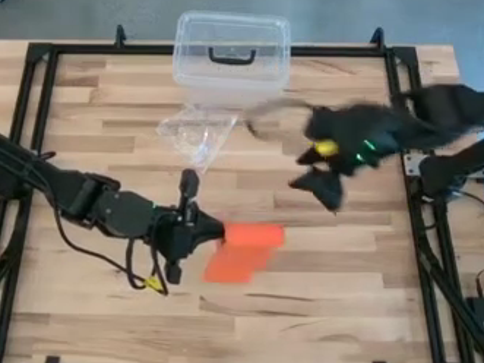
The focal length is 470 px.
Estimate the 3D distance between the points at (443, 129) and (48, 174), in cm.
55.4
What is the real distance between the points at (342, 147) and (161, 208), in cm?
29.6
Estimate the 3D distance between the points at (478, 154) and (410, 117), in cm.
32.6
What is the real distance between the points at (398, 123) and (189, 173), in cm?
31.7
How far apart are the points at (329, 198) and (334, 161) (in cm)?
6.8
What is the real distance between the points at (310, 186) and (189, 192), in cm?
18.6
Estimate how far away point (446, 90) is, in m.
0.60
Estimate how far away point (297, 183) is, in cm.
73.8
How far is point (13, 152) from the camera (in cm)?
67.8
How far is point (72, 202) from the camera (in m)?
0.70
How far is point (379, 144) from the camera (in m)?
0.59
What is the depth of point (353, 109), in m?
0.60
